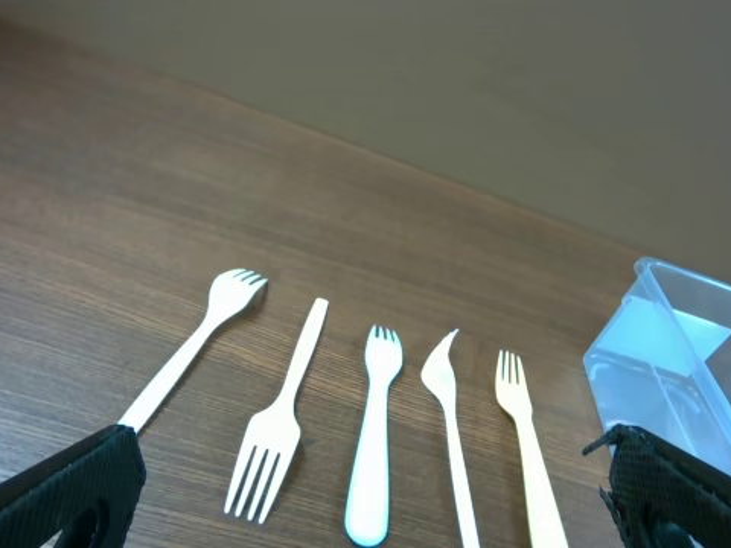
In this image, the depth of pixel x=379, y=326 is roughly 37 centimeters.
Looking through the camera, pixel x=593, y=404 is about 37 centimeters away.
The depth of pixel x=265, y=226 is 42 centimeters.
